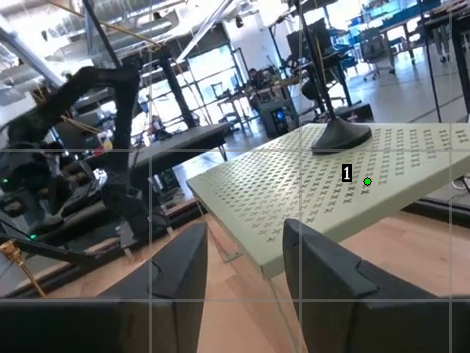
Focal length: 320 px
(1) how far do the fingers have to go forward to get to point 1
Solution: 14.2 centimetres
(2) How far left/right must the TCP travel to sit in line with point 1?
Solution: Right by 11.1 centimetres
